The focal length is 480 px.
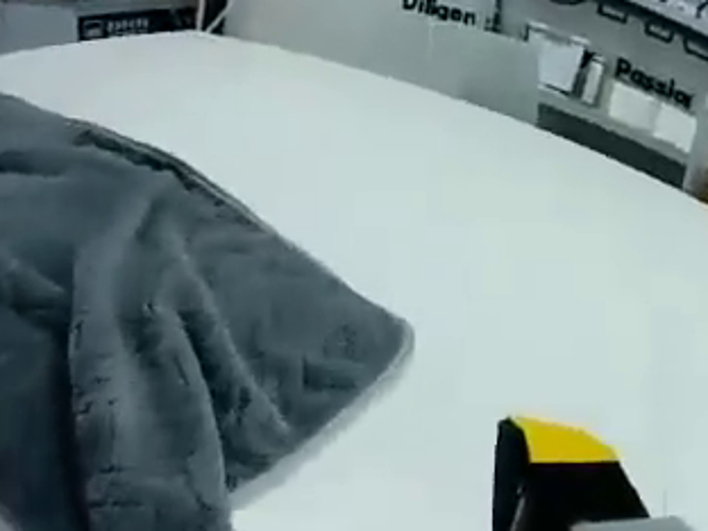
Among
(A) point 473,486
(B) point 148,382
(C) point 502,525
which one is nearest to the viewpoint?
(C) point 502,525

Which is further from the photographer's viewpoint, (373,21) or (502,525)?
(373,21)

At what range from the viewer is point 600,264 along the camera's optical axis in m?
0.507

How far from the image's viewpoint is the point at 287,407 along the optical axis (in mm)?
251

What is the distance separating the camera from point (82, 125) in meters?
0.455

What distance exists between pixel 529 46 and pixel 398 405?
5.102 ft

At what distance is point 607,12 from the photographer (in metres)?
2.065

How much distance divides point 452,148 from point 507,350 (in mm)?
455

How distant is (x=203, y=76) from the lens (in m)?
0.808

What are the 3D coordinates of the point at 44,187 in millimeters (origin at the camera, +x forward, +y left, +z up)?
(356, 273, 64)

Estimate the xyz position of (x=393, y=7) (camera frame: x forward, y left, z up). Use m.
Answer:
(2.521, -0.294, 1.484)

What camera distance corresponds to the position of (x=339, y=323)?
32.1 centimetres

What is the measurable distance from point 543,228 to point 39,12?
2.660m

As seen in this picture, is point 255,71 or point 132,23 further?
point 132,23

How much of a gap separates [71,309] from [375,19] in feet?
9.167

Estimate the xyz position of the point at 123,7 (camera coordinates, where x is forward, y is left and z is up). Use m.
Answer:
(2.108, 1.216, 1.403)

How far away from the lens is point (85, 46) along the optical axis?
89.3 centimetres

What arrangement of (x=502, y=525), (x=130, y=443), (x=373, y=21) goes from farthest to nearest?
(x=373, y=21) > (x=130, y=443) > (x=502, y=525)

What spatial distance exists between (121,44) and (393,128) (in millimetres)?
722

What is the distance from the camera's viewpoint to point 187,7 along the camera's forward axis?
251.9 cm

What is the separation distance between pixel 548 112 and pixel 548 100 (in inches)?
17.72

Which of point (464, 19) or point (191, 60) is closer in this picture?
point (191, 60)

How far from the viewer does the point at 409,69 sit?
2682mm
